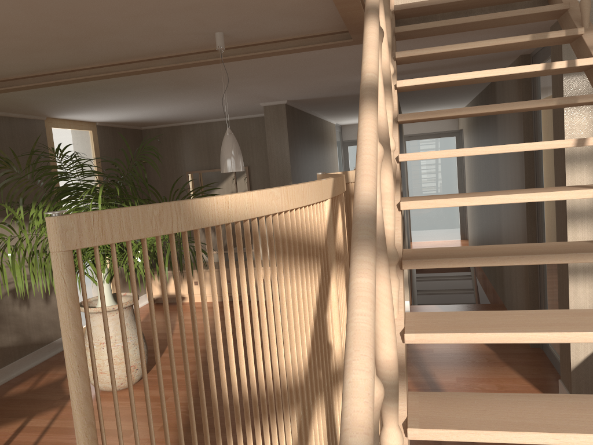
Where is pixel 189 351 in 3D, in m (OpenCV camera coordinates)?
(-1.03, 1.24, 4.95)

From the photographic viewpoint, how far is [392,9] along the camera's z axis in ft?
9.89

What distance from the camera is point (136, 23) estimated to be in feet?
8.67

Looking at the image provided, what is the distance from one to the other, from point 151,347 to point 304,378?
435 cm

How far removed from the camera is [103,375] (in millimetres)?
4008

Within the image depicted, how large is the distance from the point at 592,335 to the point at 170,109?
16.3 feet

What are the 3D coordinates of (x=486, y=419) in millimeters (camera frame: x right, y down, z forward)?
(476, 492, 1285)

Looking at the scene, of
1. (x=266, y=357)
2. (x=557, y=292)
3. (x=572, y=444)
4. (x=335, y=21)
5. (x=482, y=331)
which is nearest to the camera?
(x=266, y=357)

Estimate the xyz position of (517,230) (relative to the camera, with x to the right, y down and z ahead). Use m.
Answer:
(1.98, 0.08, 4.60)

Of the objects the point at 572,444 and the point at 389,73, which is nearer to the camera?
the point at 572,444

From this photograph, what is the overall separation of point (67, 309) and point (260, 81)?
12.3ft

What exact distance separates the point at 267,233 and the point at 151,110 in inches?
192

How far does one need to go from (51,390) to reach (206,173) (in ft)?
11.7

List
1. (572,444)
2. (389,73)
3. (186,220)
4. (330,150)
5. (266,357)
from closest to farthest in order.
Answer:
(186,220), (266,357), (572,444), (389,73), (330,150)

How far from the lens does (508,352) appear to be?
14.0 feet

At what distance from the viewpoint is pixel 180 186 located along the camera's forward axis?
23.6 ft

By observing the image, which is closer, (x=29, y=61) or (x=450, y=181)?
(x=29, y=61)

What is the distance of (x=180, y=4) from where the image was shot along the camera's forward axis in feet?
7.92

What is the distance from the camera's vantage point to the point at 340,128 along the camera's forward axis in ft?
33.1

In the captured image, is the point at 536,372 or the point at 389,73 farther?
the point at 536,372

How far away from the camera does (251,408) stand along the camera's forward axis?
3652 mm

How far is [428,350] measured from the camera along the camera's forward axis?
176 inches

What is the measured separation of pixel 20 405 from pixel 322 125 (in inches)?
217
